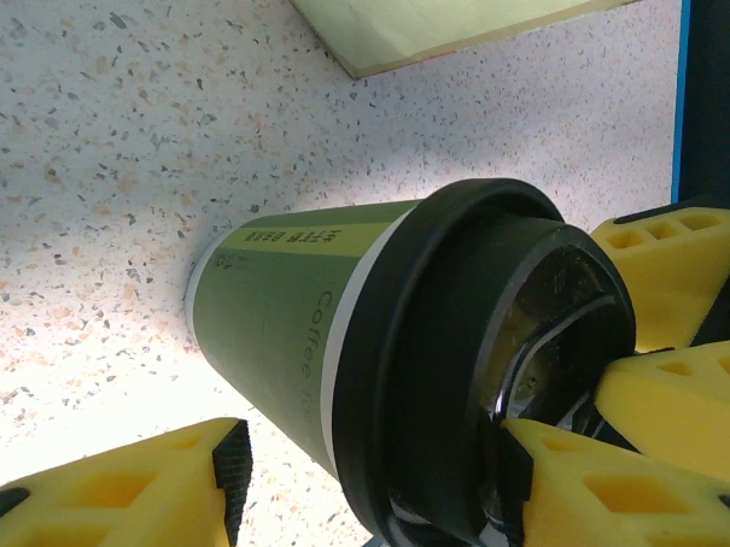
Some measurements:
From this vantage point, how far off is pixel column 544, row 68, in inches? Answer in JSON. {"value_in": 12.6}
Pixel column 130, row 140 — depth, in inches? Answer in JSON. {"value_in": 5.9}
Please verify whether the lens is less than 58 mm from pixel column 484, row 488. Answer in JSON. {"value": false}
